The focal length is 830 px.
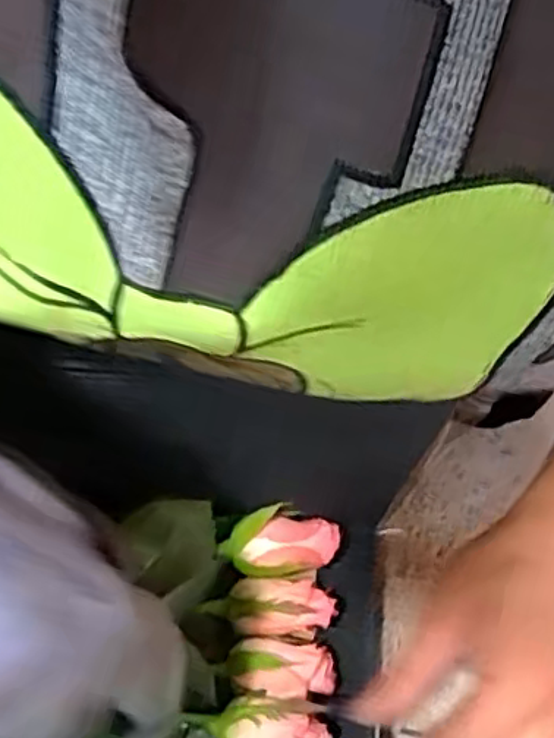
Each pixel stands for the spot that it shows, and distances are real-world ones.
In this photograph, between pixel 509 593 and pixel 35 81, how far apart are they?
242 millimetres

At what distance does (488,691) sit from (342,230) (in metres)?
0.207

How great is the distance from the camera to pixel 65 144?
148mm

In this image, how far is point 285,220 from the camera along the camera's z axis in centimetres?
15.5

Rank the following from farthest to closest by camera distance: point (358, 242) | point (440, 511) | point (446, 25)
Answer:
1. point (440, 511)
2. point (358, 242)
3. point (446, 25)

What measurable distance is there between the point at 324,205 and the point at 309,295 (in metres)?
0.019

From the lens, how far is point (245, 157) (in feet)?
0.504

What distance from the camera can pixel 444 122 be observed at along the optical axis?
14.0 centimetres

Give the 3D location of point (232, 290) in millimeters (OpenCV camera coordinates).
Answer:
(-8, -14, 164)

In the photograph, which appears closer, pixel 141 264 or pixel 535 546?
pixel 141 264

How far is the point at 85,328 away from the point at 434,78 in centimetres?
8.5

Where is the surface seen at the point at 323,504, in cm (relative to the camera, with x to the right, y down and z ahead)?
(2.1, 6.2, 36.5)

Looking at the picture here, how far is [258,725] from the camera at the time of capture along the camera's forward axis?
0.323 meters

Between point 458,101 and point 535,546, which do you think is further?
point 535,546

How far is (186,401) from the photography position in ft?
0.914

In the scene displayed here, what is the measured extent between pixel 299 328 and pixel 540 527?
0.607 feet

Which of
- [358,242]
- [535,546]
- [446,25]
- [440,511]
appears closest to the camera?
[446,25]

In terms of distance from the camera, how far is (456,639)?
30.4 cm

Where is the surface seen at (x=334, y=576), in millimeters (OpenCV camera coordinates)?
(27, 98, 376)

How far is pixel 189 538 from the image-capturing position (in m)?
0.363

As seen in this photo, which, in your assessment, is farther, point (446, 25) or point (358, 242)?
point (358, 242)

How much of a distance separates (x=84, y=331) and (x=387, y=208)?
0.069m

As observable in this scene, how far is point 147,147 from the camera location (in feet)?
0.494
